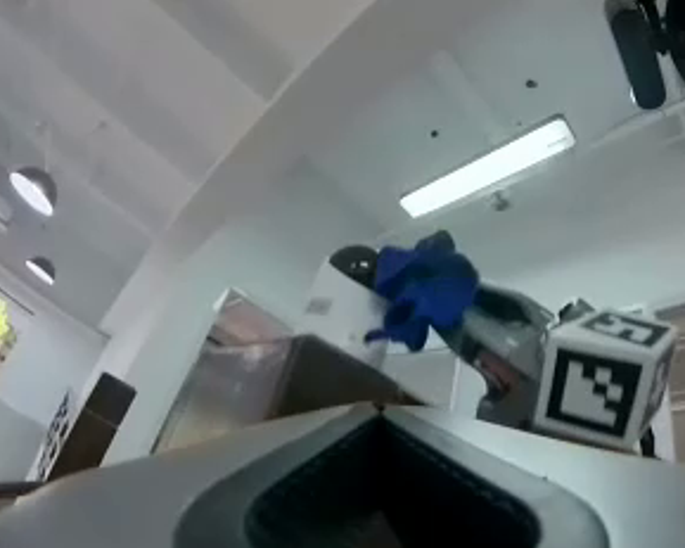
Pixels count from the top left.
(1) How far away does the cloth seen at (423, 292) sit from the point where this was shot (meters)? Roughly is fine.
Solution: ~0.3 metres.
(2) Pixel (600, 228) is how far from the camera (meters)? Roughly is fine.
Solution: ~2.2 metres.
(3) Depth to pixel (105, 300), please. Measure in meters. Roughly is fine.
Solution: ~5.6 metres.
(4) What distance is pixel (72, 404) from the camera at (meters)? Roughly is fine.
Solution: ~4.9 metres.
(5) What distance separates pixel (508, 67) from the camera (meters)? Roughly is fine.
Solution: ~2.1 metres.
